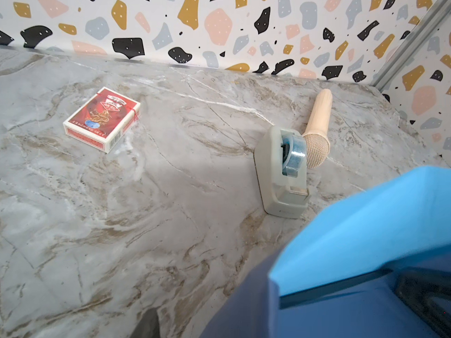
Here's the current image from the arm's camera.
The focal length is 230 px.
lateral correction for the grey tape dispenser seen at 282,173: right
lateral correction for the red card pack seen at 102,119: left
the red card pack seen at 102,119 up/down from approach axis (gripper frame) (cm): 3.0 up
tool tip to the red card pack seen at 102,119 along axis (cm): 24.8
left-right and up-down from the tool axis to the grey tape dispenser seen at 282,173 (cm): 11.0 right, 3.0 down
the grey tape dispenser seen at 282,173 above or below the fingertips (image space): above
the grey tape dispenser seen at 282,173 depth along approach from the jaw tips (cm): 22.0
